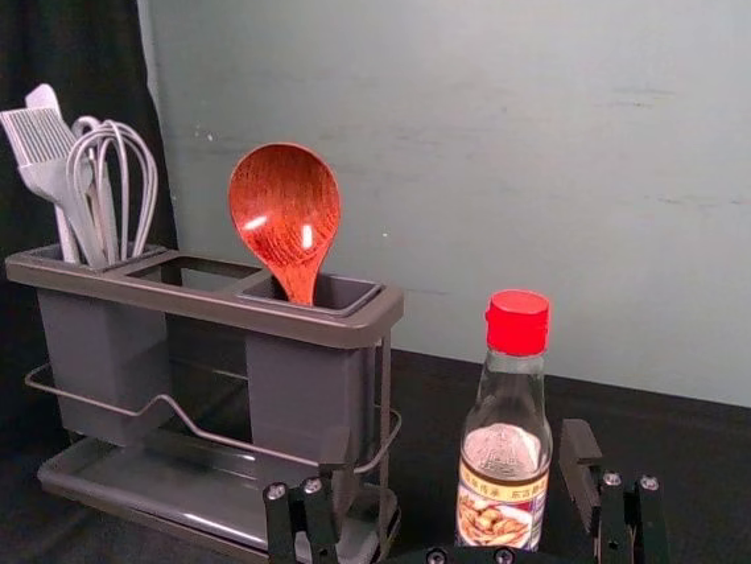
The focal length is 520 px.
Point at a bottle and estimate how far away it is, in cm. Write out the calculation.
Location: (507, 440)
Opposite edges: (467, 415), (550, 424)
Size in pixels = √((550 − 467)² + (424 − 415)²) = 83 px
Actual size ≈ 4.1 cm
Distance from the camera = focal length × actual size ÷ size in pixels = 520 × 4.1 ÷ 83 = 25.7 cm
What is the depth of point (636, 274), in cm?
76.4
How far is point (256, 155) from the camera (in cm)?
28.0
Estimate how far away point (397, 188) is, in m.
0.83
